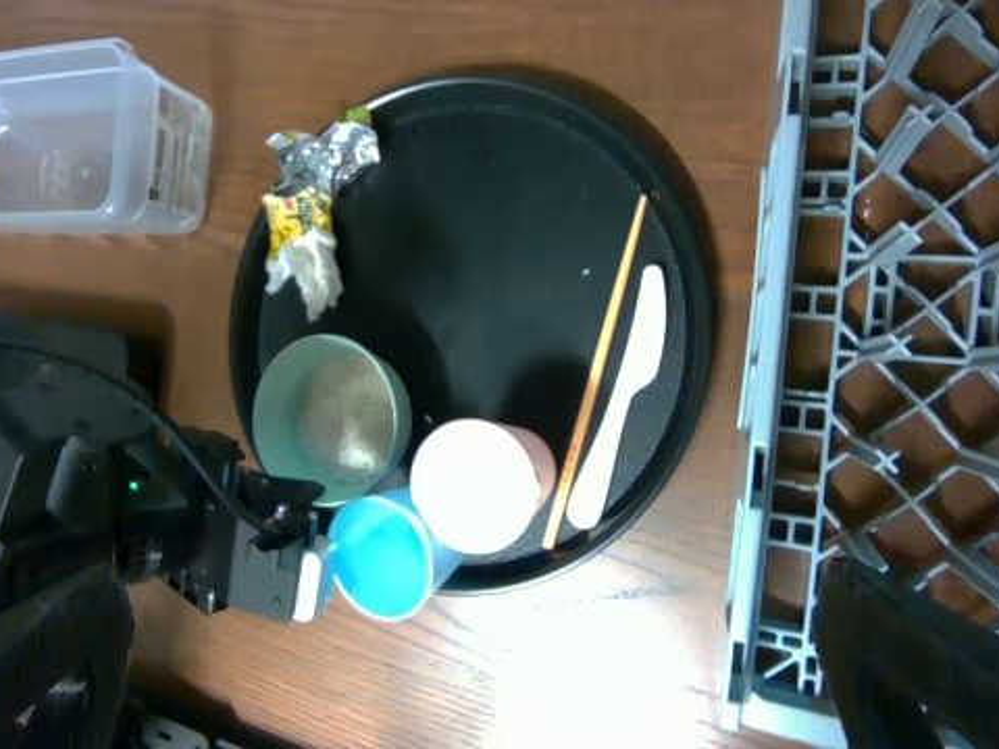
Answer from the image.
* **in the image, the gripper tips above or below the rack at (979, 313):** below
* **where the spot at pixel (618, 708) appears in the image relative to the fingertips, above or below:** below
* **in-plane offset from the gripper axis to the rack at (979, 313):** 11 inches right and 2 inches down
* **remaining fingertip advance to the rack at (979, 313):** 11 inches
